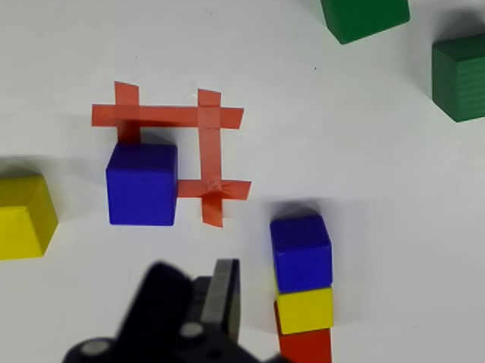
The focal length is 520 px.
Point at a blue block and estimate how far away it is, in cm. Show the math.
Pixel: (141, 170)
Endpoints: (140, 225), (142, 143)
Size in the image = sqrt((142 - 140)**2 + (225 - 143)**2) = 82 px
True size ~ 6.6 cm
Depth = focal length * true size / size in the image = 520 * 6.6 / 82 = 41.9 cm
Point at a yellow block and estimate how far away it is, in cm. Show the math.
Pixel: (9, 219)
Endpoints: (5, 178), (12, 259)
Size in the image = sqrt((12 - 5)**2 + (259 - 178)**2) = 81 px
True size ~ 6.6 cm
Depth = focal length * true size / size in the image = 520 * 6.6 / 81 = 42.4 cm
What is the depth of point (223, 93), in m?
0.414
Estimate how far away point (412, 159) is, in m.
0.466
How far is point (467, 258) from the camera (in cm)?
53.5
